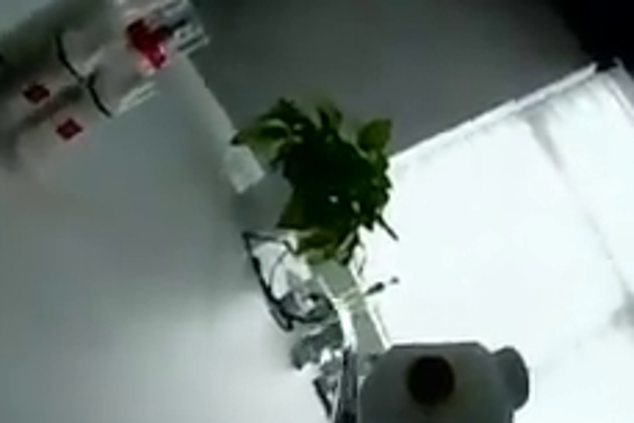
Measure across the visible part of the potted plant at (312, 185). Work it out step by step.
Physical span ≈ 35.1 cm
Edges: (312, 109), (312, 261)
Span in pixels = 261 - 109 = 152 px
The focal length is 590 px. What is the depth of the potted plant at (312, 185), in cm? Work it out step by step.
Distance = focal length · physical span / span in pixels = 590 · 35.1 / 152 = 136.2 cm
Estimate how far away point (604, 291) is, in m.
2.547
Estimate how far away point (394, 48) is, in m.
3.029
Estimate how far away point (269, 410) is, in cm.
75.7
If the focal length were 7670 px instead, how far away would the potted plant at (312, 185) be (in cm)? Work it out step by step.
Distance = focal length · physical span / span in pixels = 7670 · 35.1 / 152 = 1771.2 cm
